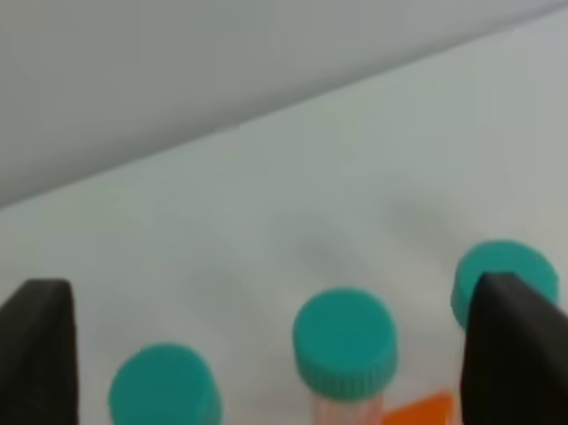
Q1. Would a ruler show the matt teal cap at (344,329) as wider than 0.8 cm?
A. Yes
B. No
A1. A

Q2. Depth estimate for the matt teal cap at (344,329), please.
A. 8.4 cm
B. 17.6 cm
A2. B

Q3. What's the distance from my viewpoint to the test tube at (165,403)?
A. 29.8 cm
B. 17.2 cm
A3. B

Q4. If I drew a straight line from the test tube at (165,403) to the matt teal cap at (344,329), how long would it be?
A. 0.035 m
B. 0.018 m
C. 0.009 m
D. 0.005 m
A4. A

